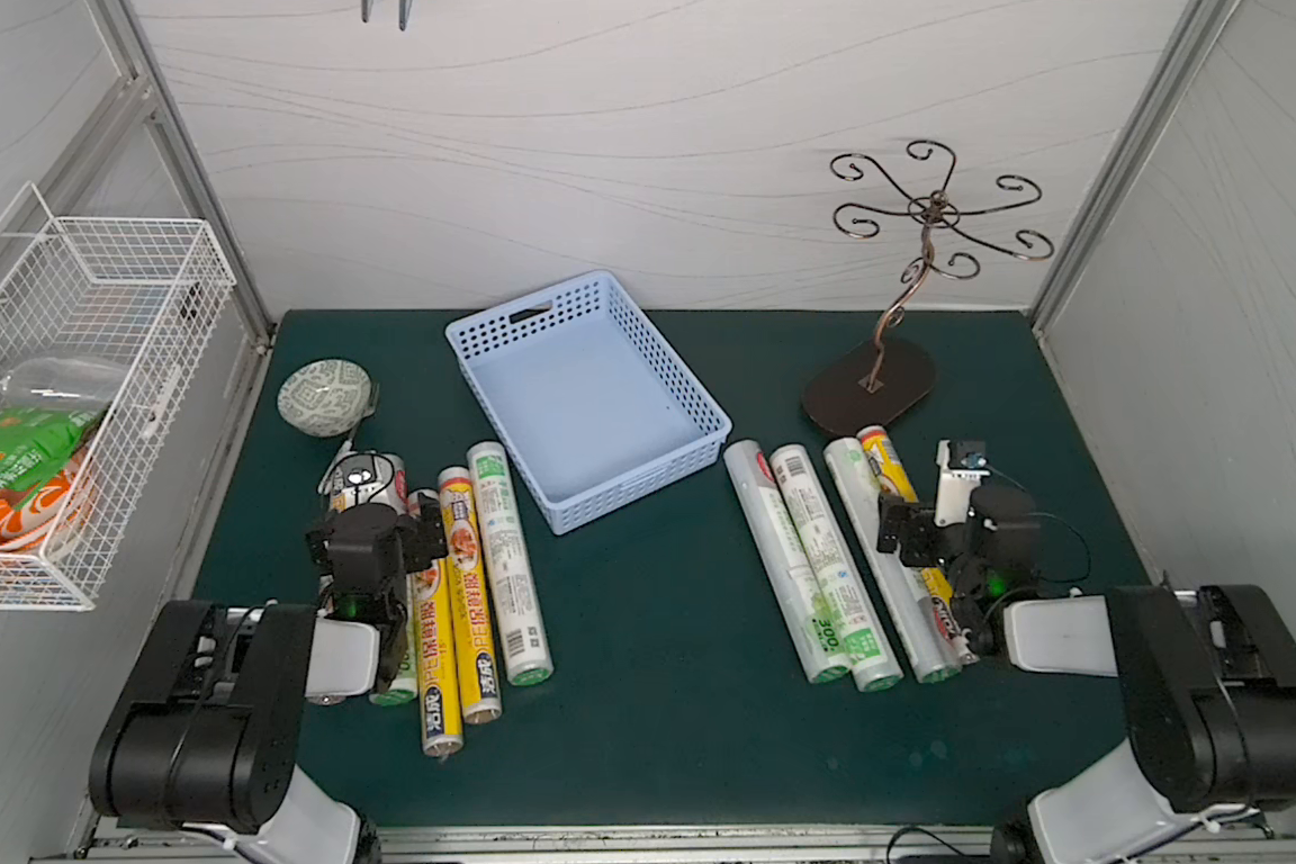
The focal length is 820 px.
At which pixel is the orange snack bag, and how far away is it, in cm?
(14, 521), 63.5 cm
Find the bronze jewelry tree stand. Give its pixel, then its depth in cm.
(875, 380), 113.4 cm
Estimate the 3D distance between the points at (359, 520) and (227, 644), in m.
0.226
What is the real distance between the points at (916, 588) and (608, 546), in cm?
35.7
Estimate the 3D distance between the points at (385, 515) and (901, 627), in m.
0.561
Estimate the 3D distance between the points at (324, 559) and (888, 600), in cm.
61.9
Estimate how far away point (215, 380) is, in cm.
118.4
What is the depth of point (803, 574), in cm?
93.3
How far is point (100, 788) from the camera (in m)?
0.448
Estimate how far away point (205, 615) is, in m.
0.508
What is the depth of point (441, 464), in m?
1.030
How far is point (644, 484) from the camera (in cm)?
100.8
